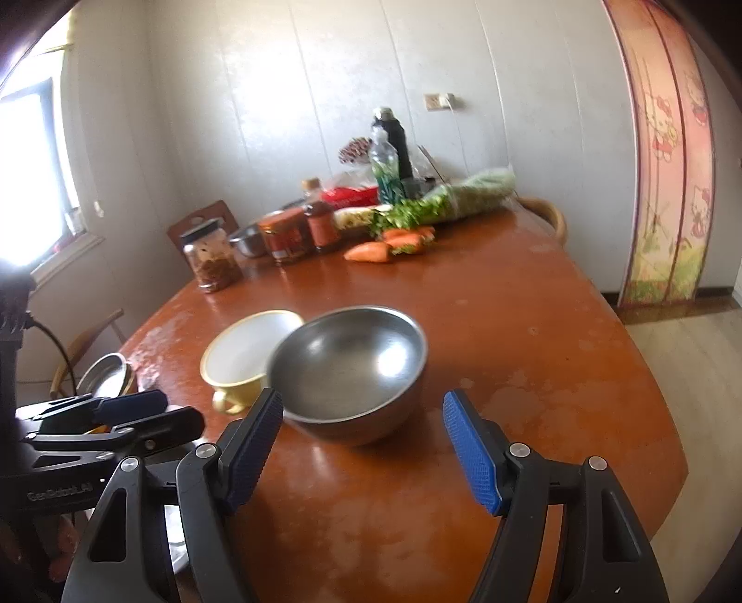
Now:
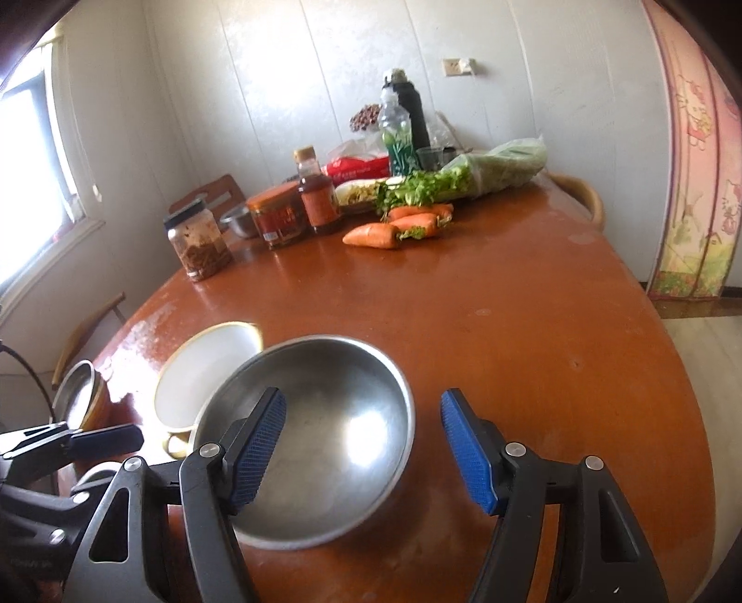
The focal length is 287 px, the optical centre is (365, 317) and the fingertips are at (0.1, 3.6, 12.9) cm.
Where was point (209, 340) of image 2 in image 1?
[250, 326]
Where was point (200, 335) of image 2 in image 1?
[241, 322]
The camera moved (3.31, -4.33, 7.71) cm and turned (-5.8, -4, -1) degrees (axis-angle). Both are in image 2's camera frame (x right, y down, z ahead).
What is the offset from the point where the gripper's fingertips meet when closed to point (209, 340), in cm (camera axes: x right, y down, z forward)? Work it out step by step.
In image 1: (250, 326)
Lens distortion: too large to triangulate
Depth ≈ 23.6 cm
Right of the camera ≈ -14.4 cm
Down from the camera ≈ 2.2 cm
Offset = (right, down, depth) - fingertips = (-14.4, 2.2, 23.6) - (0.1, 3.6, 12.9) = (-14.5, -1.4, 10.7) cm
If I closed now, would that point be between the fingertips? no
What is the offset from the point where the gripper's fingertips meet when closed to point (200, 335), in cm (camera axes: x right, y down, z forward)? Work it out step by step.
In image 1: (241, 322)
Lens distortion: too large to triangulate
Depth ≈ 23.5 cm
Right of the camera ≈ -15.4 cm
Down from the camera ≈ 1.7 cm
Offset = (right, down, depth) - fingertips = (-15.4, 1.7, 23.5) - (0.1, 3.6, 12.9) = (-15.5, -1.9, 10.6) cm
If I closed now, would that point be between the fingertips? no
